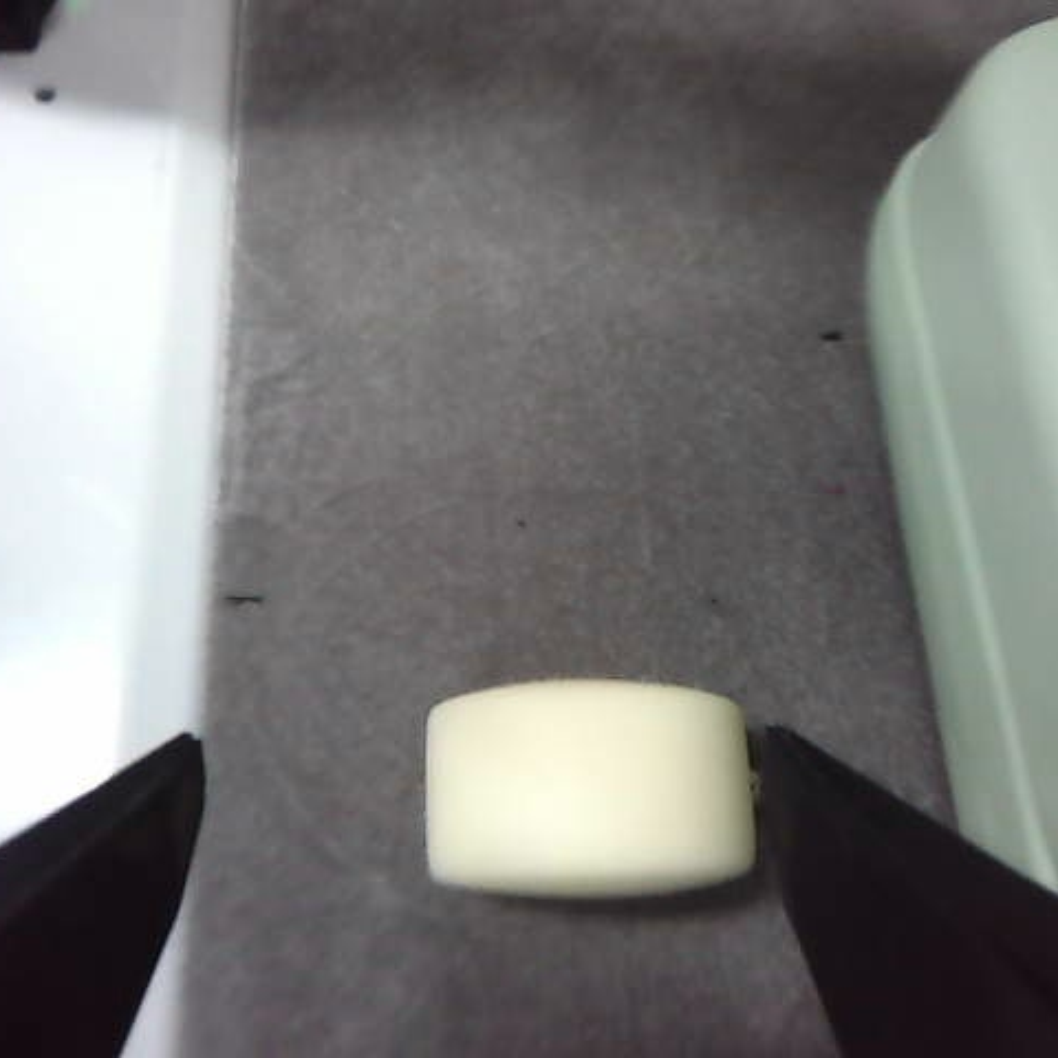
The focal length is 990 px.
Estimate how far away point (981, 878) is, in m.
0.085
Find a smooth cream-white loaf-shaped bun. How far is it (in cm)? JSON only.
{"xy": [587, 785], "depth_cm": 17.5}
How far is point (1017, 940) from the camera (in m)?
0.076
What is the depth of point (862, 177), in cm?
26.1
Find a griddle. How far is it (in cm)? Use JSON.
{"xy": [1050, 441], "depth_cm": 14.7}
